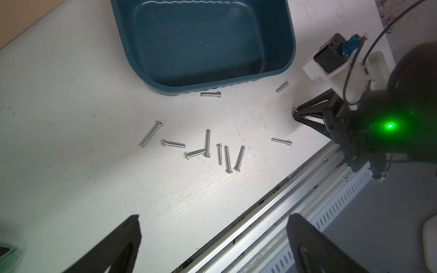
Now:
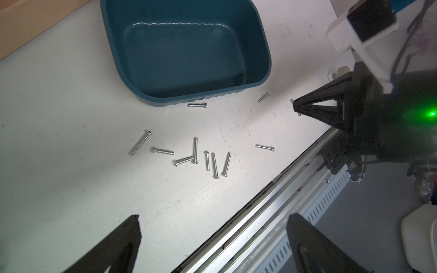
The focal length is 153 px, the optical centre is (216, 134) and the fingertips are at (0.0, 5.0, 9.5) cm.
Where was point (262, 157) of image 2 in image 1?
[277, 151]
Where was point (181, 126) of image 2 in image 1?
[193, 117]
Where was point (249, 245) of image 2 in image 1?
[261, 240]
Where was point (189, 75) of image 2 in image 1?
[202, 61]
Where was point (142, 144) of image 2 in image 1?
[152, 135]
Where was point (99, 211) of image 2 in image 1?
[111, 202]
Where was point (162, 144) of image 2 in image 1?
[173, 135]
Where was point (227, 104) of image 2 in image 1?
[243, 94]
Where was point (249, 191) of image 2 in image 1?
[262, 186]
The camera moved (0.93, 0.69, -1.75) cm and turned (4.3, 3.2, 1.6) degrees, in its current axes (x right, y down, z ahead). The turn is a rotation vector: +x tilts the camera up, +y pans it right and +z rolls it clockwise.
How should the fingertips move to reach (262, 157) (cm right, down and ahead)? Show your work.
In image 1: (277, 151)
Lens distortion: small
Without the rotation = (277, 151) rotated by (-4.3, -3.2, -1.6) degrees = (268, 161)
Parallax in x = 268 − 262 = 6 px, too small to triangulate
Depth by eye ≈ 32.4 cm
Right of the camera ≈ 9.7 cm
Down from the camera ≈ 4.4 cm
Offset = (right, down, depth) − fingertips = (9.7, 4.4, 32.4) − (0.0, 5.0, 9.5) = (9.7, -0.6, 22.9) cm
Between the fingers? no
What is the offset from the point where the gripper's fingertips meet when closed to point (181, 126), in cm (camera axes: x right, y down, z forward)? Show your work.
In image 1: (193, 117)
Lens distortion: small
Without the rotation = (193, 117) rotated by (-4.3, -3.2, -1.6) degrees = (184, 129)
Parallax in x = 184 − 181 = 3 px, too small to triangulate
Depth by eye ≈ 26.8 cm
Right of the camera ≈ -6.0 cm
Down from the camera ≈ -1.3 cm
Offset = (right, down, depth) − fingertips = (-6.0, -1.3, 26.8) − (0.0, 5.0, 9.5) = (-6.0, -6.3, 17.3) cm
Between the fingers? no
